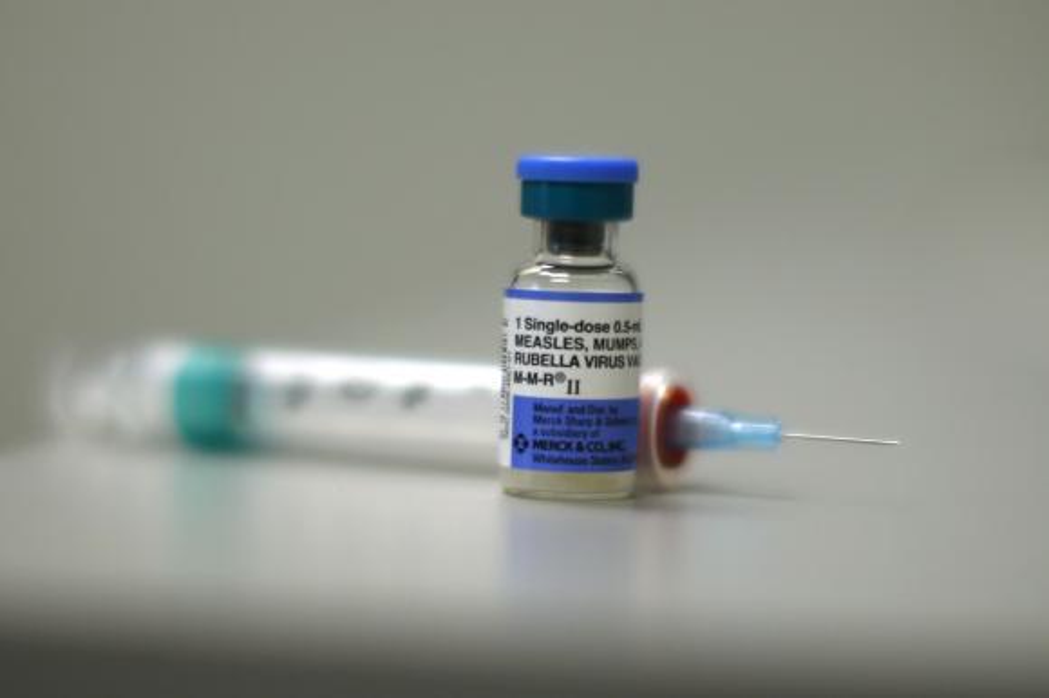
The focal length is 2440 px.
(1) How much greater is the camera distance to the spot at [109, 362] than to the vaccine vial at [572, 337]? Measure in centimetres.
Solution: 6.1
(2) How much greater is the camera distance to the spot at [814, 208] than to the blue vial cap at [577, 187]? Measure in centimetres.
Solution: 16.2
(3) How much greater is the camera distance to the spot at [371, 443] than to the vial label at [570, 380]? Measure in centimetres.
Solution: 4.6
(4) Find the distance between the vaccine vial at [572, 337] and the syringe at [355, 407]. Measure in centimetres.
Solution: 5.2
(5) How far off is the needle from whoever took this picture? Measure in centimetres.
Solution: 29.8
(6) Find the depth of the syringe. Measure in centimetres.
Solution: 33.4
